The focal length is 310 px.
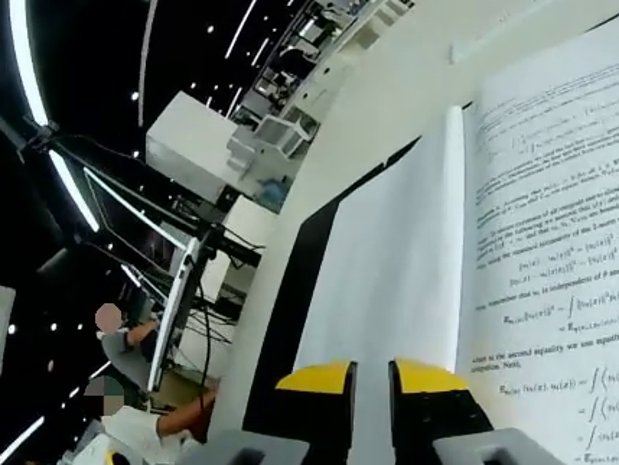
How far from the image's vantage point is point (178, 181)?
15.911 ft

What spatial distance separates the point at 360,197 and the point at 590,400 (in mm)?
271

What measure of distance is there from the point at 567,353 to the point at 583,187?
68 mm

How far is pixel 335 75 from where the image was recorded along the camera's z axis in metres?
2.301

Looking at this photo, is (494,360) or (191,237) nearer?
(494,360)

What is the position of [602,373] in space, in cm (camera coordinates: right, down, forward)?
(8.5, 4.4, 5.1)

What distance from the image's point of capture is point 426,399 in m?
0.074

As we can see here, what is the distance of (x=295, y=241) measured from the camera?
43.3 centimetres

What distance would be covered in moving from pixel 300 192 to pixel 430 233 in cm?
41.4

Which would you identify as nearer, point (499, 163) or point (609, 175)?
point (609, 175)

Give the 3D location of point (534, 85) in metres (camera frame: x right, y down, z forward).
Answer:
(0.130, -0.090, 0.130)

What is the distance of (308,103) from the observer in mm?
2693

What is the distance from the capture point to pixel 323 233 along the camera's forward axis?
34.9 cm

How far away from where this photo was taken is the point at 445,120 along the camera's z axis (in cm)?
20.4

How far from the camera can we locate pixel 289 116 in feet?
10.422

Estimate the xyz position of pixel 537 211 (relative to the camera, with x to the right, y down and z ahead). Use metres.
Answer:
(0.095, -0.009, 0.102)

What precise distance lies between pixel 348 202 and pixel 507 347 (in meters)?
0.249

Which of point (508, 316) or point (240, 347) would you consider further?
point (240, 347)

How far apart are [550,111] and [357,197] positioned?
0.701 feet

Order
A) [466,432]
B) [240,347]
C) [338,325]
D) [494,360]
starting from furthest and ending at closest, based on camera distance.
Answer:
[240,347] → [338,325] → [494,360] → [466,432]

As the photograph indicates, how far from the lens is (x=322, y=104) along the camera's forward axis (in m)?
2.617

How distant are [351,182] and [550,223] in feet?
0.884

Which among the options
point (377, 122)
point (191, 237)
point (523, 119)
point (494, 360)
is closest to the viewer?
point (494, 360)
